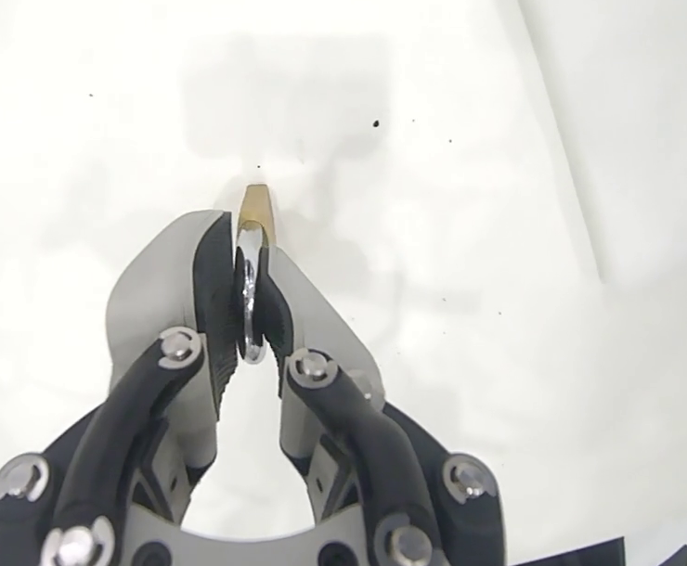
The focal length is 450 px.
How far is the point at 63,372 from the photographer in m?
0.18

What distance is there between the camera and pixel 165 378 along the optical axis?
0.07 metres

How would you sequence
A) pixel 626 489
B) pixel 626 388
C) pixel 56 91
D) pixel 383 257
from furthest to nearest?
1. pixel 626 489
2. pixel 626 388
3. pixel 383 257
4. pixel 56 91

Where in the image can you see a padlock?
(257, 207)

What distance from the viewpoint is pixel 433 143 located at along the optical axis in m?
0.16

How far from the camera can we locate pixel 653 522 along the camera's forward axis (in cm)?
26.7

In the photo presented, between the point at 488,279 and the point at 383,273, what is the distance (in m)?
0.04

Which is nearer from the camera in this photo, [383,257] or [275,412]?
[383,257]

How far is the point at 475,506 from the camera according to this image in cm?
7.9

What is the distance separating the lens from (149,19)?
127 millimetres

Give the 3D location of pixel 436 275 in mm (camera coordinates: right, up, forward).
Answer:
(35, 3, 182)

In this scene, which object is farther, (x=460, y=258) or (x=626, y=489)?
(x=626, y=489)

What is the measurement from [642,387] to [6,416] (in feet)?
0.96

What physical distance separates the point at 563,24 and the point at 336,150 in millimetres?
80

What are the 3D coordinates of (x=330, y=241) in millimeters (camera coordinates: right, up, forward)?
(-5, 16, 169)

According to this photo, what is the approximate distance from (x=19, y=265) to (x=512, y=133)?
0.19 meters

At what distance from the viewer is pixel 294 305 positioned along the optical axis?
0.314 feet

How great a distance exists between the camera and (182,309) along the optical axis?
8.8 cm
